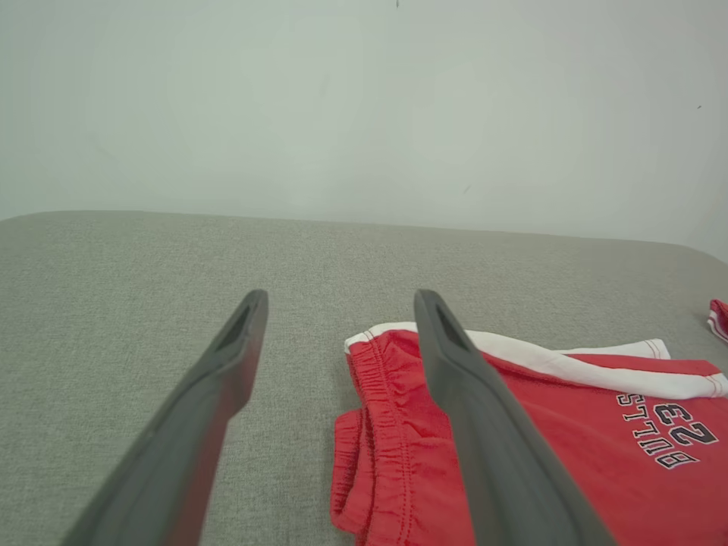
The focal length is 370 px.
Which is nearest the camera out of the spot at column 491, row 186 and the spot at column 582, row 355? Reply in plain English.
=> Of the spot at column 491, row 186 and the spot at column 582, row 355, nearest the camera position is the spot at column 582, row 355.
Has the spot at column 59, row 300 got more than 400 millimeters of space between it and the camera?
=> Nope.
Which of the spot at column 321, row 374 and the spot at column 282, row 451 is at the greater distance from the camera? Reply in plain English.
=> Between the spot at column 321, row 374 and the spot at column 282, row 451, the more distant from the lens is the spot at column 321, row 374.
